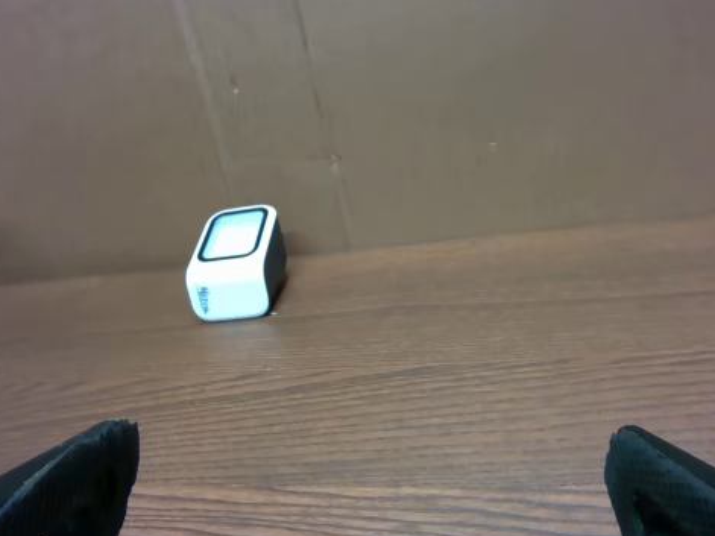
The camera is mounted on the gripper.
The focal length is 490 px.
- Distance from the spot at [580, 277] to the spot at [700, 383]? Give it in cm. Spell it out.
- Seventeen centimetres.
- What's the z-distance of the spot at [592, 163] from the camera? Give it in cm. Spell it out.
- Fifty-five centimetres.
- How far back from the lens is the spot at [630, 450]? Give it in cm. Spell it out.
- Nine centimetres.
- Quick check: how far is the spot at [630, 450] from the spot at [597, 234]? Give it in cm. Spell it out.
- Fifty-three centimetres.
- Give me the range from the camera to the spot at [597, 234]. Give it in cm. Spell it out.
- Fifty-six centimetres.
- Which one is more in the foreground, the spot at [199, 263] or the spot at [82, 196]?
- The spot at [199, 263].
